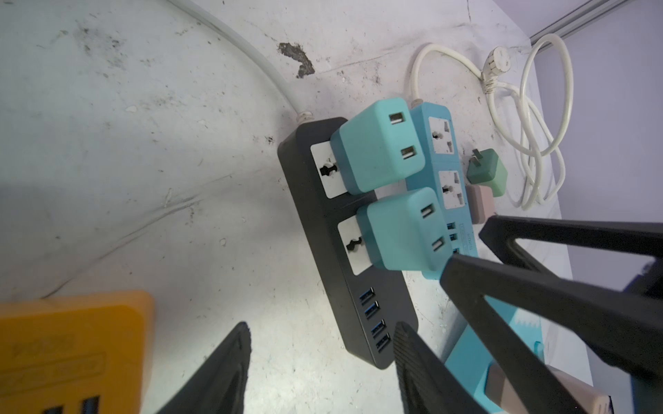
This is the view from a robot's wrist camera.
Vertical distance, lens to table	6.1 inches
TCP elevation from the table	2.6 inches
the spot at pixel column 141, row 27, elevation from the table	0.0 inches
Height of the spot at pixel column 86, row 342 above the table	1.2 inches
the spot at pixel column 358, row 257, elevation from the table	1.2 inches
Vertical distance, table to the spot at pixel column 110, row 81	0.0 inches
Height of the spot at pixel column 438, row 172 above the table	1.2 inches
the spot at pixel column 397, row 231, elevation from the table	2.4 inches
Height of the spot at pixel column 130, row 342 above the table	1.2 inches
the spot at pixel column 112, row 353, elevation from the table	1.2 inches
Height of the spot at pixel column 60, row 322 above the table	1.2 inches
